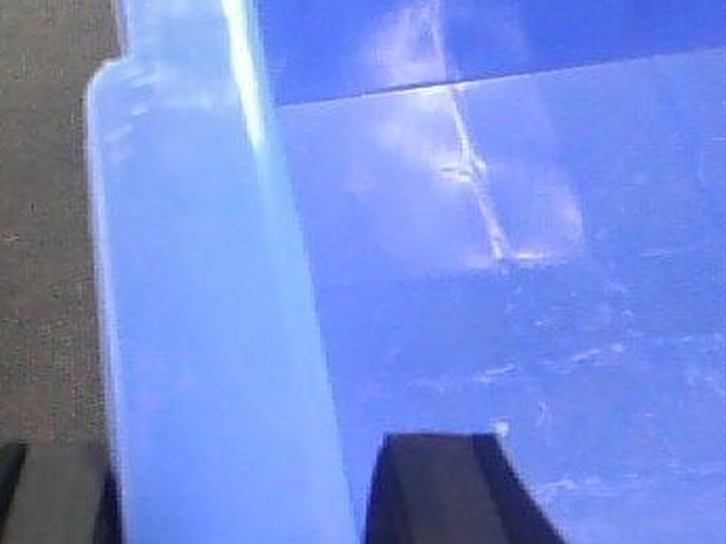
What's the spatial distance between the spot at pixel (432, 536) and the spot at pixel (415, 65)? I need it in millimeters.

250

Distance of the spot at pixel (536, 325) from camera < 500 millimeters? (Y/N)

Y

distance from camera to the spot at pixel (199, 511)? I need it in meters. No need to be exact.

0.09

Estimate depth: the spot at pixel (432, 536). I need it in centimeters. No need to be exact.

9

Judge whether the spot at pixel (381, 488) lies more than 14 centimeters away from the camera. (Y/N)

N

